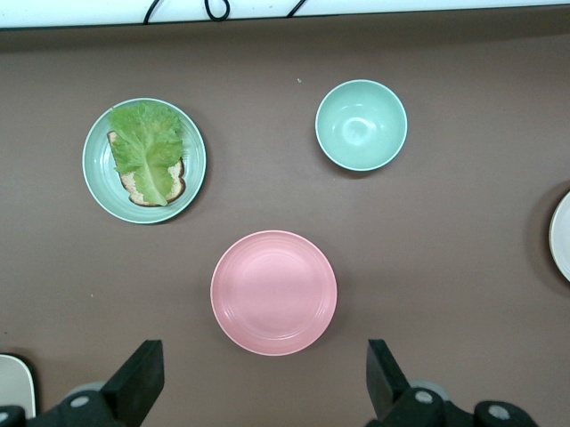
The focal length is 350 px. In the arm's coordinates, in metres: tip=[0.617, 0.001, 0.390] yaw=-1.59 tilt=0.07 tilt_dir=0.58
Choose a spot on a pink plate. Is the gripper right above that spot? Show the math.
Pink plate: pixel (273, 284)
Going straight down, the gripper lands at: (291, 248)
Offset right in the image ≈ -0.029 m
Offset up in the image ≈ -0.059 m
Image right, in the arm's axes = (cos(yaw), sin(yaw)) = (cos(-1.59), sin(-1.59)) = (-0.019, -1.000)
Image up, in the arm's axes = (-sin(yaw), cos(yaw)) = (1.000, -0.019)
Move = offset right × image right + offset up × image up = -0.029 × (-0.019, -1.000) + (-0.059) × (1.000, -0.019) = (-0.058, 0.030) m
Target = tip + move = (0.617, 0.001) + (-0.058, 0.030) = (0.559, 0.031) m
Distance to move = √((-0.058)² + 0.030²) = 0.065 m
Lined up (within 0.02 m)? 0.065 ≥ 0.02, so no
